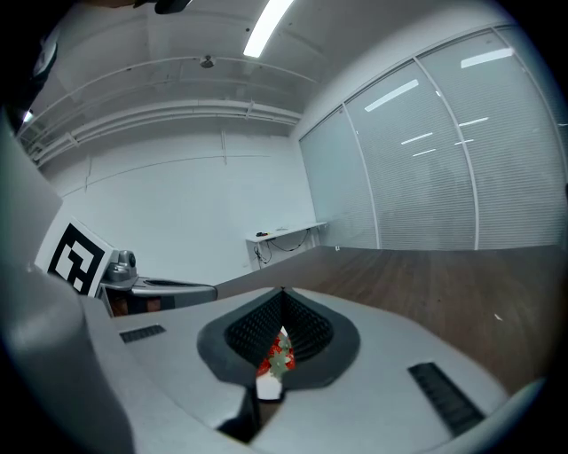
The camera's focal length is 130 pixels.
Question: Find the depth of the surface at (326,214). Reply in plain English.
Answer: The camera is separated from the surface at (326,214) by 206 centimeters.

Question: Less than 25 centimeters from the camera: is that where the surface at (226,282) is?
Answer: No.

Question: Along the viewing direction, how far away is the surface at (192,128)? Reply in plain English.
Answer: The image puts the surface at (192,128) at a depth of 163 centimeters.

Question: Of the two, the surface at (273,229) and the surface at (342,126), which is closest to the camera? Reply in plain English.
Answer: Comparing the surface at (273,229) with the surface at (342,126), the nearer to the camera is the surface at (342,126).

Question: The surface at (187,182) — depth? Reply in plain English.
Answer: The depth of the surface at (187,182) is 163 centimeters.

Question: How far back from the lens is the surface at (375,217)? Reply in plain English.
Answer: The distance from the camera to the surface at (375,217) is 137 centimeters.

Question: How far apart are the surface at (342,126) and the surface at (187,182) in real space, point to point? Reply in plain English.
Answer: The vector from the surface at (342,126) to the surface at (187,182) has a length of 225 centimeters.

